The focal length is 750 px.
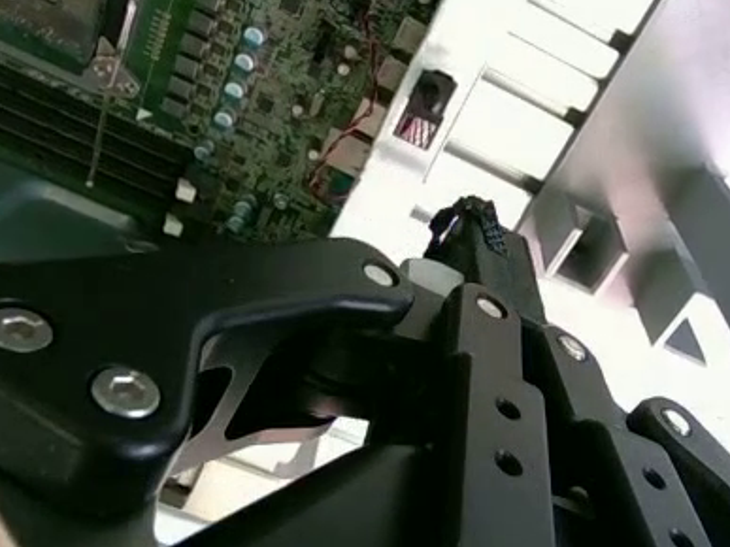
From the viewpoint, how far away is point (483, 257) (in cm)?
14.9

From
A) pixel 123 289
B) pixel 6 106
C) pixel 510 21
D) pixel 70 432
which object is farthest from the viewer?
pixel 6 106

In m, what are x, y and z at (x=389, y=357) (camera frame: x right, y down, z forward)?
(0.004, 0.013, 0.113)

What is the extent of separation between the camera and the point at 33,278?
0.087 meters

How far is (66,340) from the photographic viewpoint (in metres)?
0.080

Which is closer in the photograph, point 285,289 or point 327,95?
point 285,289

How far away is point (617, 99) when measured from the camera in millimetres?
344

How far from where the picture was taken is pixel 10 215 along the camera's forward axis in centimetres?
35.0

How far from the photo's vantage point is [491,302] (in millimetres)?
126

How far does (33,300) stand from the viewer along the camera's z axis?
3.29 inches

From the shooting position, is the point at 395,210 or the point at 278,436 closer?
the point at 278,436

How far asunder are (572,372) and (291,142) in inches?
10.20

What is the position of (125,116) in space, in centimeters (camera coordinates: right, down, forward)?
(-11.0, -7.2, 35.7)

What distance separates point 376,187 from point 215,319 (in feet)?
0.368

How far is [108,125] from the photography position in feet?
1.183

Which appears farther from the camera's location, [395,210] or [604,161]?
[604,161]

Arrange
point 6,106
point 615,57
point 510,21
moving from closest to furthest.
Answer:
point 510,21 < point 615,57 < point 6,106

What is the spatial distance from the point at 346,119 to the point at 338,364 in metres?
0.249

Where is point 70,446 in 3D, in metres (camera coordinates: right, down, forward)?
(-0.027, 0.016, 0.070)

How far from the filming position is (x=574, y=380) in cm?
11.6

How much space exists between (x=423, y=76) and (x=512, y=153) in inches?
7.58

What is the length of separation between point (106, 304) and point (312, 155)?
0.886ft

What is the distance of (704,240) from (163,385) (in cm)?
30.4
